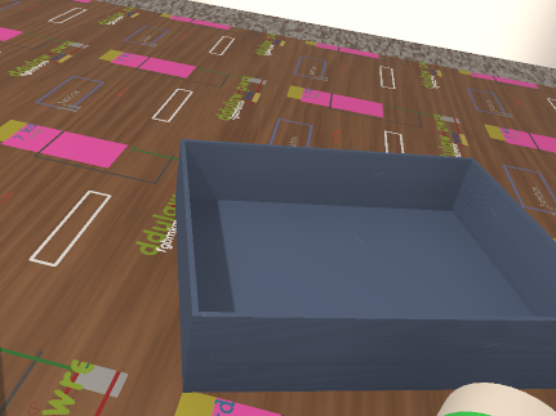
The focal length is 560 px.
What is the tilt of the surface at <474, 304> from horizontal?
0°
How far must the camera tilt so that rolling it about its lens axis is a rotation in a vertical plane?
33°
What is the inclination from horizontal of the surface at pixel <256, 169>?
90°
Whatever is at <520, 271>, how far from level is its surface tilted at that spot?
90°
